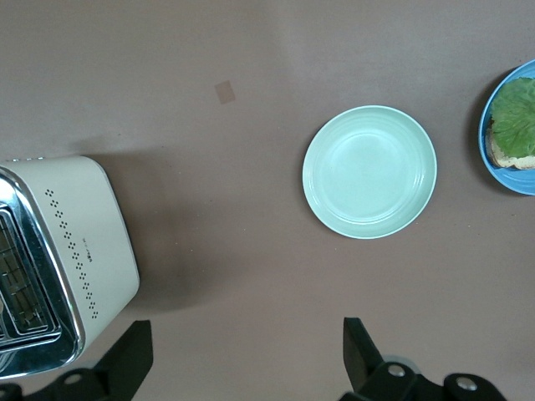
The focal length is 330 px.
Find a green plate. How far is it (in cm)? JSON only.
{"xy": [369, 171], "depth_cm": 49.7}
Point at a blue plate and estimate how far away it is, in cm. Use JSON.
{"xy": [501, 179], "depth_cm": 48.4}
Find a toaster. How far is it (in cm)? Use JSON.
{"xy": [79, 242], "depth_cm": 39.4}
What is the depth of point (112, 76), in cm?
48.1
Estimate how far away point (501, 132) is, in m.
0.461
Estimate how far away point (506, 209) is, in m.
0.511
